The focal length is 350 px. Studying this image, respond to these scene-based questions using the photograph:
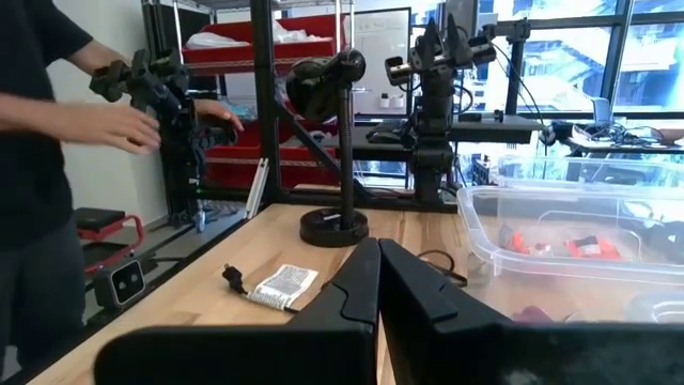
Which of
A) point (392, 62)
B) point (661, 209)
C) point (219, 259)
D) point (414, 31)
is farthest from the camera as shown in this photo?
point (414, 31)

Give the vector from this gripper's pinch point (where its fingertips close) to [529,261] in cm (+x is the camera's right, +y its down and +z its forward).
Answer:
(10.9, 2.7, 11.9)

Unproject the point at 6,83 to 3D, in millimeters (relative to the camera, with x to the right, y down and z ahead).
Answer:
(-559, -177, 562)

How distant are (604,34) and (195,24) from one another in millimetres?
3657

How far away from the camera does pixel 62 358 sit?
13.31 inches

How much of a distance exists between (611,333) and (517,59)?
5.747 feet

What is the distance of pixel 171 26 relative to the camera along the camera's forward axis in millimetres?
2539

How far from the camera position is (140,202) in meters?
2.84

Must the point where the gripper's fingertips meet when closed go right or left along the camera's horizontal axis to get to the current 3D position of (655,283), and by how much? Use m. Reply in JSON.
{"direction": "right", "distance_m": 0.184}

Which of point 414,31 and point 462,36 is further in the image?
point 414,31

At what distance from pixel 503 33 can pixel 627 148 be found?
4.428 ft

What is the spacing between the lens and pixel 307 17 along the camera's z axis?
244.2cm

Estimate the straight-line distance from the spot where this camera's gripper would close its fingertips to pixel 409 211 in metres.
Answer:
0.67

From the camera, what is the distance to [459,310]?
62mm

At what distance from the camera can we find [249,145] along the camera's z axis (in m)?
2.58

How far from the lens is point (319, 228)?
60.2 centimetres

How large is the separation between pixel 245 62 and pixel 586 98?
323.9 cm

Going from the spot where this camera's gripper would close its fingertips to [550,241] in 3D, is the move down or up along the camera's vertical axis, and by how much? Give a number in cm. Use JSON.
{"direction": "down", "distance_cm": 4.0}

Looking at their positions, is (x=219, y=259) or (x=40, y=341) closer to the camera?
(x=219, y=259)

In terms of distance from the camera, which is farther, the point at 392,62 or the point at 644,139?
the point at 644,139

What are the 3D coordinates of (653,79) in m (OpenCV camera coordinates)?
(2.883, -1.070, 3.249)

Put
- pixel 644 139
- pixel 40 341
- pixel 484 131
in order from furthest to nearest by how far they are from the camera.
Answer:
pixel 644 139 → pixel 484 131 → pixel 40 341

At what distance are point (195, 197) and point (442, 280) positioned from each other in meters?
0.90

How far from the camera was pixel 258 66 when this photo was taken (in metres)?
0.74

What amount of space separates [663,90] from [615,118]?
443mm

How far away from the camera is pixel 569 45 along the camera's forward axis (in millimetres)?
3328

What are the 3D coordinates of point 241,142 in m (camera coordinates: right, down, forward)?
(-0.821, -0.380, 2.635)
